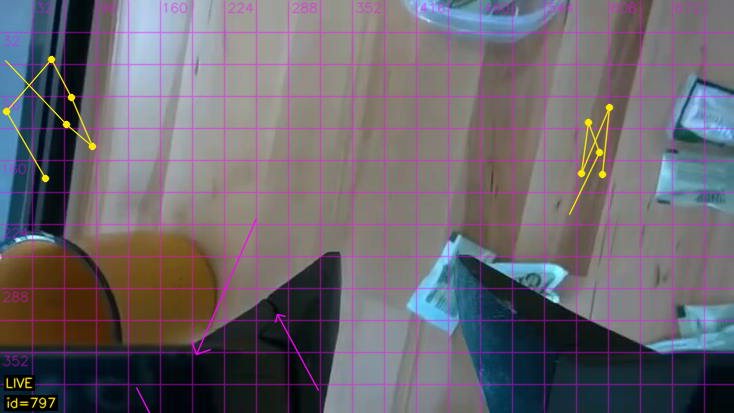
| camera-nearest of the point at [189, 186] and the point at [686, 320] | the point at [686, 320] |
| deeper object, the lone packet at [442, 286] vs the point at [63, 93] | the point at [63, 93] |
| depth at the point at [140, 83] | 0.305m |
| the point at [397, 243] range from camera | 0.256m |
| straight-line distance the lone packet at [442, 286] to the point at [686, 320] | 0.142m |
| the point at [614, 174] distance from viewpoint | 0.223m |
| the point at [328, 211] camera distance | 0.268m |
